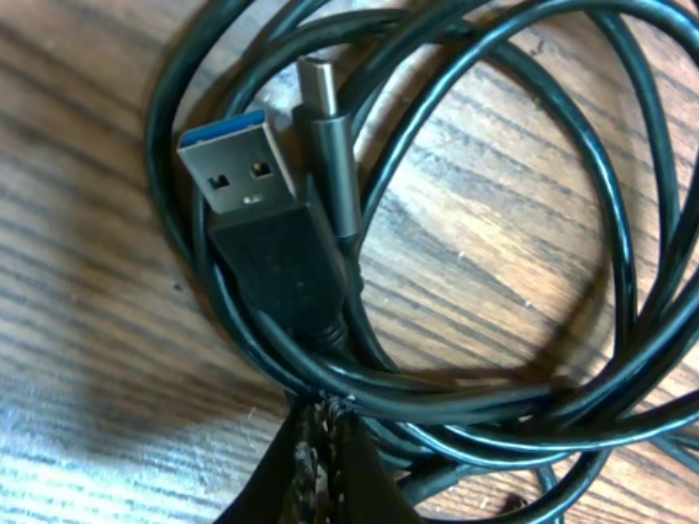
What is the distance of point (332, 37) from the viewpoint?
0.290 feet

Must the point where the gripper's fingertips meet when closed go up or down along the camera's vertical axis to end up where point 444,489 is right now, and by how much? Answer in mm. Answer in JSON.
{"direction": "down", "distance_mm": 22}

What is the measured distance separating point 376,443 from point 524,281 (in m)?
0.053

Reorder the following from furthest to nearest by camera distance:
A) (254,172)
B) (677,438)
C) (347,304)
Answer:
(677,438)
(347,304)
(254,172)

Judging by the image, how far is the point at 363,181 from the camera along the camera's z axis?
0.099m

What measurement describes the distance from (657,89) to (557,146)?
30mm

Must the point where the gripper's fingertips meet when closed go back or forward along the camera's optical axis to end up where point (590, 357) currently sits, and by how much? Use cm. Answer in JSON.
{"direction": "forward", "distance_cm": 3.6}

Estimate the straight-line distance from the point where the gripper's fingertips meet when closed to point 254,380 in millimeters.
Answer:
18

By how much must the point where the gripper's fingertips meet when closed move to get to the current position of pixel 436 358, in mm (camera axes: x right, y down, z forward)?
(26, -11, 19)

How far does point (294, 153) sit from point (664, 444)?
142 mm

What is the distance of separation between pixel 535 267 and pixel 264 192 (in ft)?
0.241

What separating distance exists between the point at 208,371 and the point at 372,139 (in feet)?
0.192

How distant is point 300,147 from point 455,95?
3.8cm

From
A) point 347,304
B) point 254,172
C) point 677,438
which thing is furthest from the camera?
point 677,438

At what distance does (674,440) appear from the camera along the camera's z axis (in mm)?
148

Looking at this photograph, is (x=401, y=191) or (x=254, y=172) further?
(x=401, y=191)

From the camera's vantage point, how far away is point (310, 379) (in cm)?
9.4

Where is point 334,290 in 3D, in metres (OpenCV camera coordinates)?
(-0.003, 0.005, 0.086)

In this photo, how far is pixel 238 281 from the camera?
8.3cm

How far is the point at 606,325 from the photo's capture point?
130 millimetres

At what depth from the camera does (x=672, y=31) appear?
0.347 ft

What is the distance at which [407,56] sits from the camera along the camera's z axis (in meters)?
0.093

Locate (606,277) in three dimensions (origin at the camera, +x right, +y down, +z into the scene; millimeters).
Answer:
(67, 4, 127)

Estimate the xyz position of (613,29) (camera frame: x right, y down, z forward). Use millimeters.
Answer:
(60, -53, 110)

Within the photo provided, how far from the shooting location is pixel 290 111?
89mm

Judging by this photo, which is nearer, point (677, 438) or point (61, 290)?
point (61, 290)

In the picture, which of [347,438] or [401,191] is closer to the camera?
[347,438]
